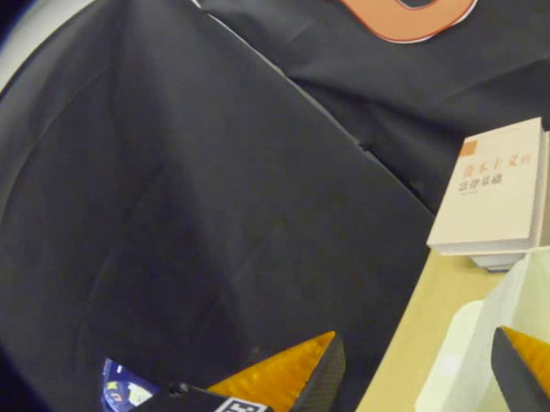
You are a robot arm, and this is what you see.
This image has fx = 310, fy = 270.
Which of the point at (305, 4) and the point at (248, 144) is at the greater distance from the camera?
The point at (248, 144).
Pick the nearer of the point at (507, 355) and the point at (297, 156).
The point at (507, 355).
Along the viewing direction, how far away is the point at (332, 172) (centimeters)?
79.0 cm.
